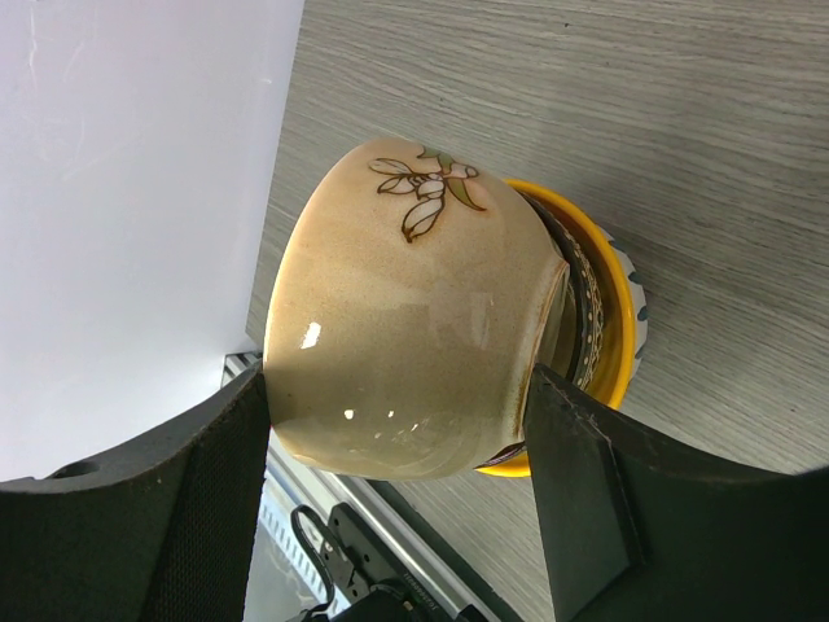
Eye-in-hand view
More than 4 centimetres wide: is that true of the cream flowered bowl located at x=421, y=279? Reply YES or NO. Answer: YES
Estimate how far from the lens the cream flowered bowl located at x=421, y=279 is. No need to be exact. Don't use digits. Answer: Twelve centimetres
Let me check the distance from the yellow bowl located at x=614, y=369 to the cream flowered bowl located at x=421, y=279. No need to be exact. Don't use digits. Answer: Ten centimetres
